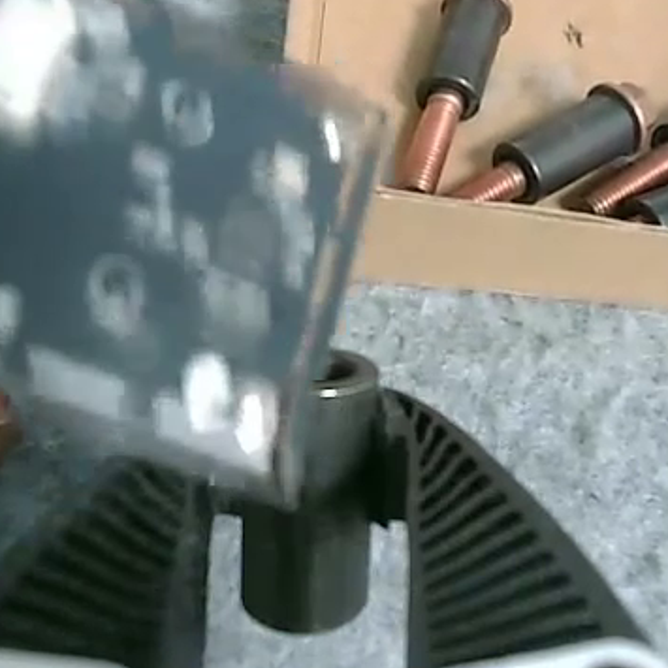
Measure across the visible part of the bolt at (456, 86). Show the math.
Real size ≈ 1.6 cm
Edge pixels: (425, 76), (482, 95)
Apparent size = √((482 − 425)² + (95 − 76)²) = 60 px
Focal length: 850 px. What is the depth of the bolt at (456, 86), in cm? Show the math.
Distance from the camera = focal length × real size ÷ apparent size = 850 × 1.6 ÷ 60 = 22.7 cm
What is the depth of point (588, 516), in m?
0.18
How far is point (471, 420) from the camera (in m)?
0.19
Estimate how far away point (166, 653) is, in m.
0.08
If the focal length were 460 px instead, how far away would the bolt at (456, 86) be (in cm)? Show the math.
Distance from the camera = focal length × real size ÷ apparent size = 460 × 1.6 ÷ 60 = 12.3 cm
